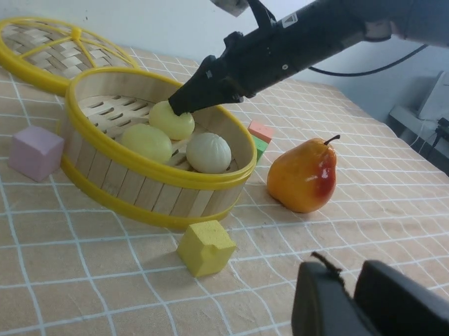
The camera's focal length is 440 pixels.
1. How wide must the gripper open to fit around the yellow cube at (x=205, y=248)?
approximately 4.7 cm
